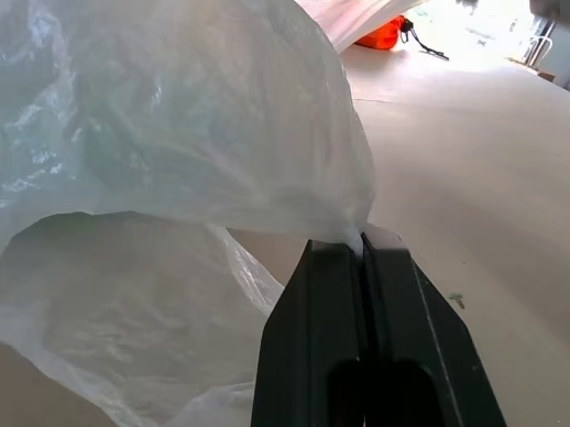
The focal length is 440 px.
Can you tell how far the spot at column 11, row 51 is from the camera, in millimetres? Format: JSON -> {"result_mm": 85}
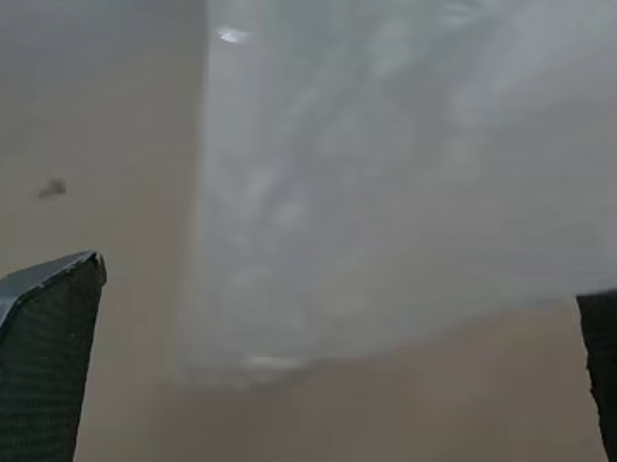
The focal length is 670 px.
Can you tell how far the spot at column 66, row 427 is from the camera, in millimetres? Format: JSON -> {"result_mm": 84}
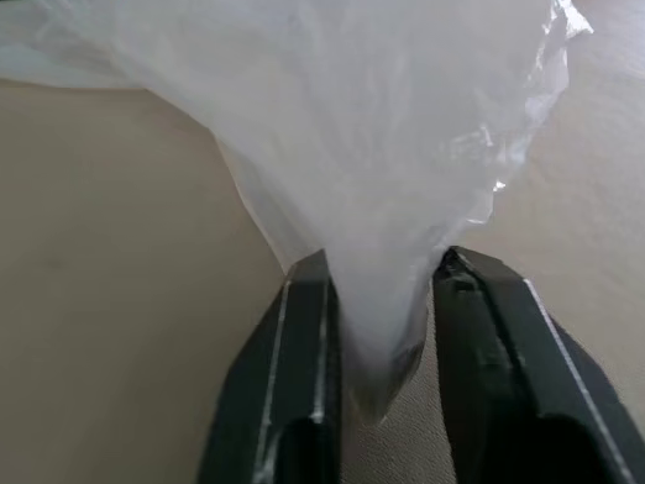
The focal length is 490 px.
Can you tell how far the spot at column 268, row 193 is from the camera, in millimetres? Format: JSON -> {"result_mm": 113}
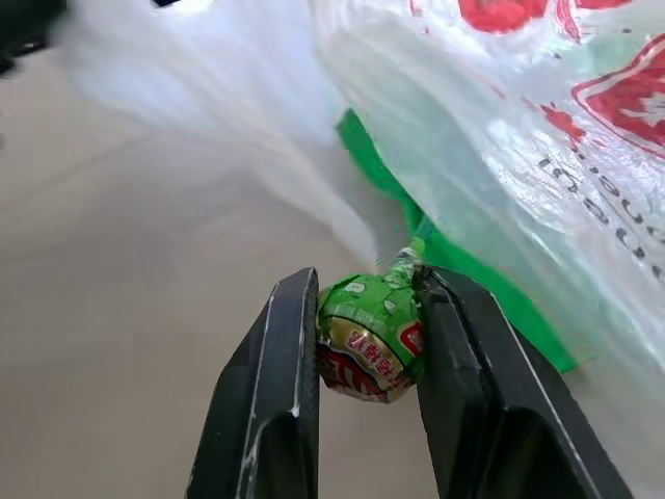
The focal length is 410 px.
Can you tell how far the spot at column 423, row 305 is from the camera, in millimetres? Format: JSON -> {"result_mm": 81}
